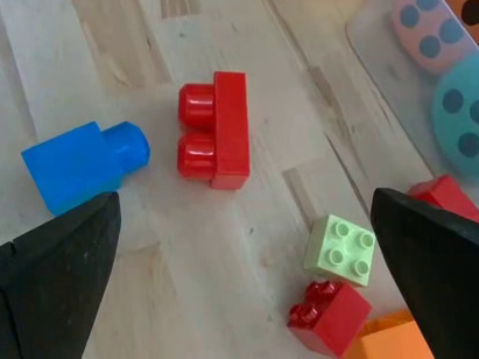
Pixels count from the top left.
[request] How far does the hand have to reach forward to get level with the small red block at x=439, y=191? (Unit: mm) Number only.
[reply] 110
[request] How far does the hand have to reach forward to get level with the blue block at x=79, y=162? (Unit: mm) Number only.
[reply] 73
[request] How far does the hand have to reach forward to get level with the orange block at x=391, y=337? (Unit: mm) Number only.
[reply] 48
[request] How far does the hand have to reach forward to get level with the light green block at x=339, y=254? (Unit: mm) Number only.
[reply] 79
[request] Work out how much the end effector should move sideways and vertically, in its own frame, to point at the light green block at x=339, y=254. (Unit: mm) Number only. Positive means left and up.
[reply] [-55, -73]
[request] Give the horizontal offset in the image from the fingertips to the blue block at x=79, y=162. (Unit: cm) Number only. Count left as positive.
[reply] +7.9
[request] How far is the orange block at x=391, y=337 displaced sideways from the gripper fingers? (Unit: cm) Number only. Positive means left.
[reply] -7.5
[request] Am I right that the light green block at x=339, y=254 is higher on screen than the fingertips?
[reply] no
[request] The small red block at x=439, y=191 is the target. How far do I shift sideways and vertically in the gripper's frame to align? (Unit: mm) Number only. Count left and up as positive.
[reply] [-123, -51]
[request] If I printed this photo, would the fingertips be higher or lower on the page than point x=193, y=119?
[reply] lower
